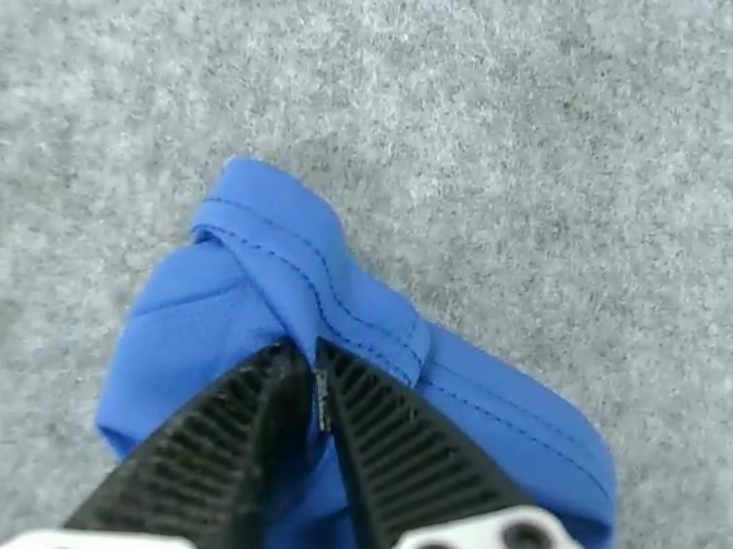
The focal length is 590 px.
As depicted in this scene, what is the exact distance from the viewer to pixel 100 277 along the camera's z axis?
13.7 centimetres

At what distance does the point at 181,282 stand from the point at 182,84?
0.052 meters

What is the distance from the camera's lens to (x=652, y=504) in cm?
16.8

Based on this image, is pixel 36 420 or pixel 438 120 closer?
pixel 36 420

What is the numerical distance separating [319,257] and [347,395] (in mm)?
33

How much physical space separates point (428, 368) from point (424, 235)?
0.120ft

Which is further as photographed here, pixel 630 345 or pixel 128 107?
pixel 630 345

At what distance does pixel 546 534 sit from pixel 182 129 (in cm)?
11.7

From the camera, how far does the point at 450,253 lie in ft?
0.516

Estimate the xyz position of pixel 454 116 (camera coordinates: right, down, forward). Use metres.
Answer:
(0.024, -0.043, 0.160)

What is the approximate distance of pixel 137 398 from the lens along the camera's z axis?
0.119m

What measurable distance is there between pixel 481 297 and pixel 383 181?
41 mm

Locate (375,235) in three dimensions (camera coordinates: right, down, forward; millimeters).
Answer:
(2, -10, 152)

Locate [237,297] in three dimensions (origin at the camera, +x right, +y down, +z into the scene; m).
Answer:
(-0.028, 0.005, 0.126)

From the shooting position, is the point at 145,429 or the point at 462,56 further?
the point at 462,56

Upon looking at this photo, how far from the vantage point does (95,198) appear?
5.41 inches

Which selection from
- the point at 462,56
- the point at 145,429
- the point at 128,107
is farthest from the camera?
the point at 462,56

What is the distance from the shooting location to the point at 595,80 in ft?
0.564

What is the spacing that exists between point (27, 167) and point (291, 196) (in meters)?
0.062

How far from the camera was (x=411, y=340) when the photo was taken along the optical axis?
136mm

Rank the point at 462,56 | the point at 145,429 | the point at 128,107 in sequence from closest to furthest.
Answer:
the point at 145,429
the point at 128,107
the point at 462,56

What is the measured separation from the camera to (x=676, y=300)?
0.571 feet

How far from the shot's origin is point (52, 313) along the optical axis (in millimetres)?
135
